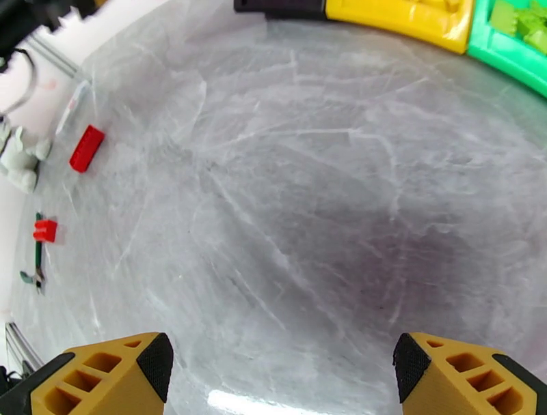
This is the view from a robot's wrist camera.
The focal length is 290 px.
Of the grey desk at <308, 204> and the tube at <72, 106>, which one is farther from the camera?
the tube
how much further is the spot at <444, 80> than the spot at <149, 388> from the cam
10.7 cm
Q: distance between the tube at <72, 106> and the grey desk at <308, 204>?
52.0 cm
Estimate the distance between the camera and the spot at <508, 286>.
12.2 cm
